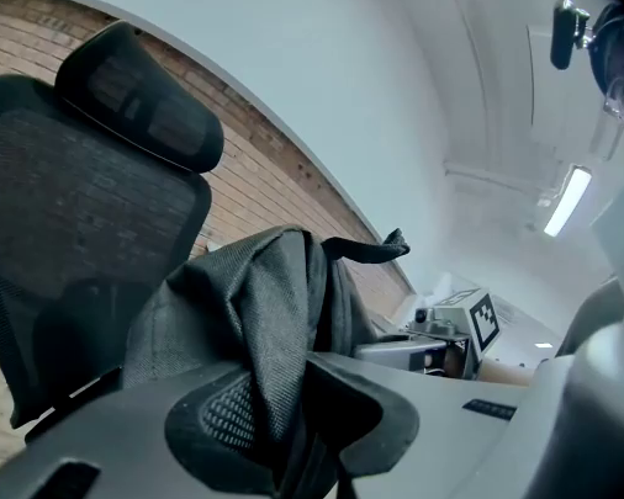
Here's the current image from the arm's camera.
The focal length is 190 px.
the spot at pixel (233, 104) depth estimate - 68.2 cm
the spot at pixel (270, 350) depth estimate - 8.1 cm
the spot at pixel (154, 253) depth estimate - 31.9 cm
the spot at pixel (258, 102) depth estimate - 67.9 cm
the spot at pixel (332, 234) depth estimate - 138.1 cm
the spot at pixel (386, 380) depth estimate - 6.7 cm
